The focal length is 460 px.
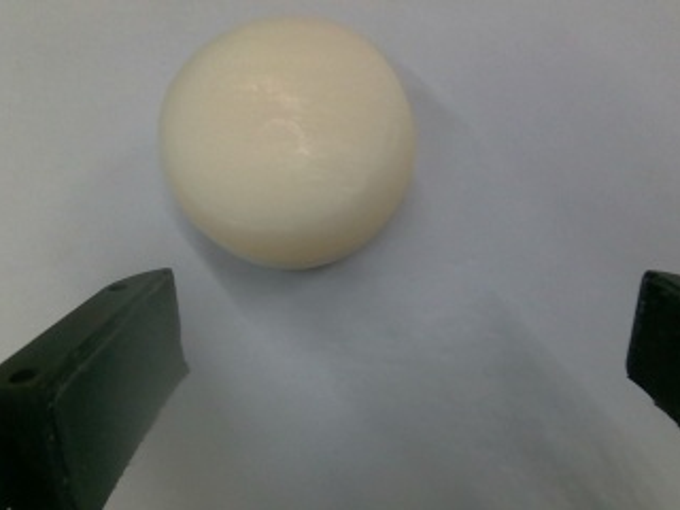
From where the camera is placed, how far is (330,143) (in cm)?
11.1

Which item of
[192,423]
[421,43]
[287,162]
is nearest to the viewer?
[287,162]

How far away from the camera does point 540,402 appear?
0.412 ft

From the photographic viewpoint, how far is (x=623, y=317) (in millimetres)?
129

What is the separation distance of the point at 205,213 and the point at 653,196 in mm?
132

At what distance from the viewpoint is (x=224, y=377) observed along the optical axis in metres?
0.135

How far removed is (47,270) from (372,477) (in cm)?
11.7

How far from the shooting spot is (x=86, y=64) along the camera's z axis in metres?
0.167

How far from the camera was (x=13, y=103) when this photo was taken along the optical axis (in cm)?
16.5

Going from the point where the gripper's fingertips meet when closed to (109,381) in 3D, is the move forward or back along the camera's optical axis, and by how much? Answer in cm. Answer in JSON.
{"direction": "back", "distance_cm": 4.2}

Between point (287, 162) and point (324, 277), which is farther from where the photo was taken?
point (324, 277)

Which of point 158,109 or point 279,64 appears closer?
point 279,64

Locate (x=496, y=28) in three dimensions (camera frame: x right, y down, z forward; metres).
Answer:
(0.054, -0.079, 0.157)

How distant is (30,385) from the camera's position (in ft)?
0.190

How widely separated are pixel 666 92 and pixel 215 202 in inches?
5.78

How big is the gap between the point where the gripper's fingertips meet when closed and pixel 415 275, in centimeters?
2.7

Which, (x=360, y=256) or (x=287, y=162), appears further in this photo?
(x=360, y=256)

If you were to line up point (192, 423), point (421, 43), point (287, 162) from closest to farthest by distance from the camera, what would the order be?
point (287, 162), point (192, 423), point (421, 43)

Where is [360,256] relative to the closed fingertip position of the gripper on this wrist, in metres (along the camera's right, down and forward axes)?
(-0.008, -0.006, 0.029)

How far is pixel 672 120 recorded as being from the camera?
143 millimetres

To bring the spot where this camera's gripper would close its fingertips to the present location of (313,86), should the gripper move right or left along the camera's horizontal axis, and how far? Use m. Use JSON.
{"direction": "left", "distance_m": 0.020}

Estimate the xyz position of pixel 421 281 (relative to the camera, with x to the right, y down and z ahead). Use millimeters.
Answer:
(25, 8, 137)

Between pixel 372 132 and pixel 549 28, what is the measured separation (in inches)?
3.60

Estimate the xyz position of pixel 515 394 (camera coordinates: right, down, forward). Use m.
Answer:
(0.049, 0.039, 0.127)

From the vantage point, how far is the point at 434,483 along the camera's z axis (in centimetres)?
12.3

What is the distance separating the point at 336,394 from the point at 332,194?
2.28 inches

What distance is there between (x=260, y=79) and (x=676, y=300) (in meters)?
0.102
